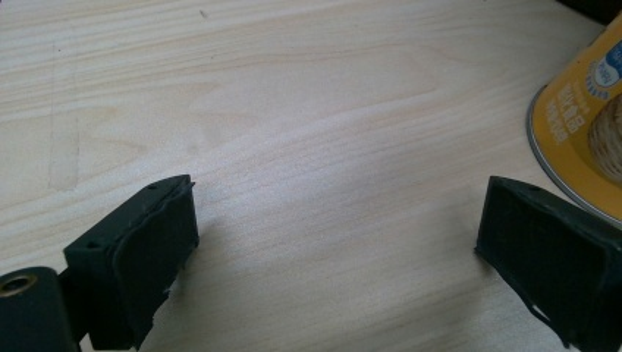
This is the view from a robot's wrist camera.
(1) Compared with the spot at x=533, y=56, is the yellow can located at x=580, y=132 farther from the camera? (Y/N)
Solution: N
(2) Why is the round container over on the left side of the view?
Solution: It's on the right side.
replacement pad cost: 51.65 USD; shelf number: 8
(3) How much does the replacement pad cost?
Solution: The replacement pad costs 51.65 USD.
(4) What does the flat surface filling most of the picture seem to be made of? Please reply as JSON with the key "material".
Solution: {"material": "wood or wood-effect laminate"}
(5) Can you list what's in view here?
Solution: Yellow can, pale tabletop, dark gripper fingers
